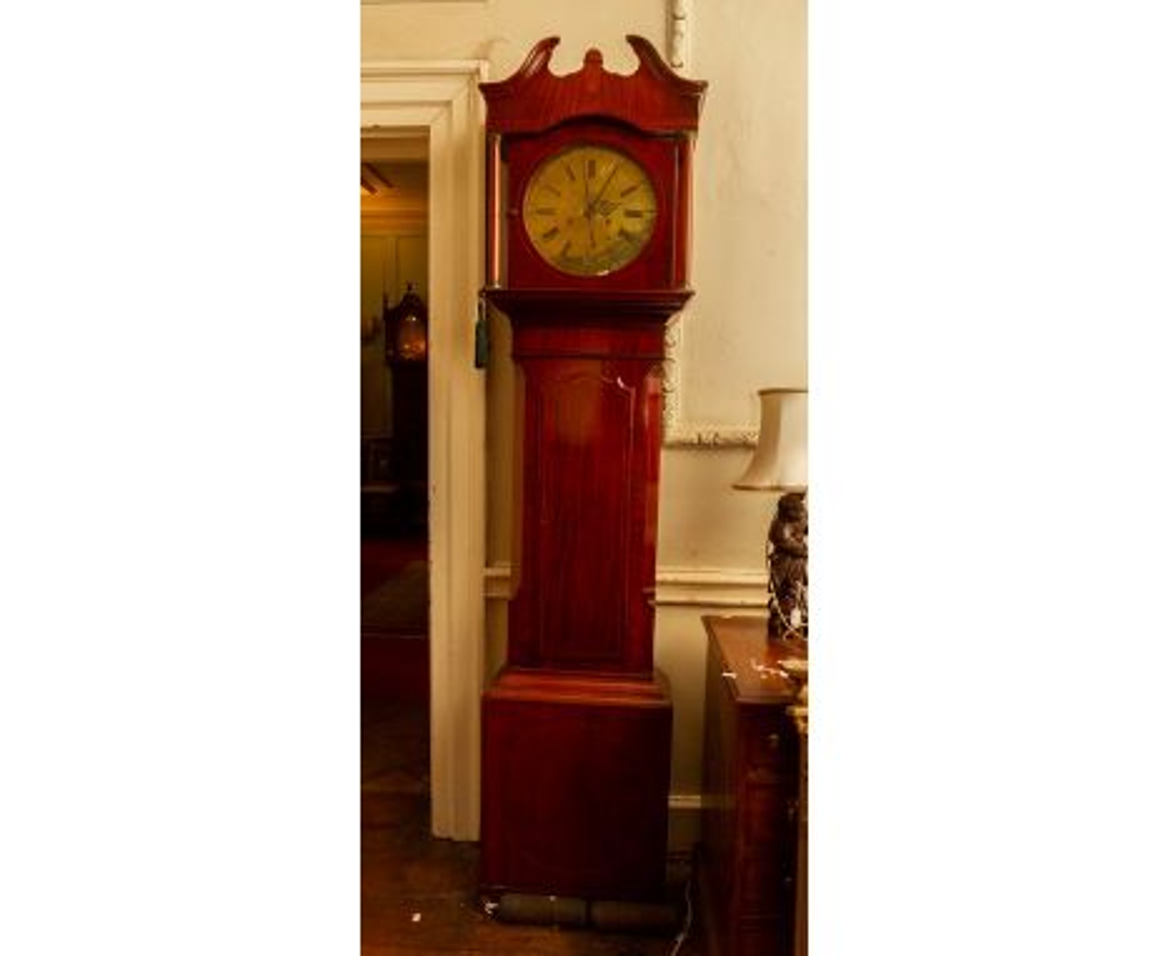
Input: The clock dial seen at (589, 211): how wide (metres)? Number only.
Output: 0.33
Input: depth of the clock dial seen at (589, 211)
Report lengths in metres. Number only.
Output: 2.68
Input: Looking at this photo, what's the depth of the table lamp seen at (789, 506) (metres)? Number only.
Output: 2.55
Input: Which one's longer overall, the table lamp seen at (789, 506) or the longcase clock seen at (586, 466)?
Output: longcase clock
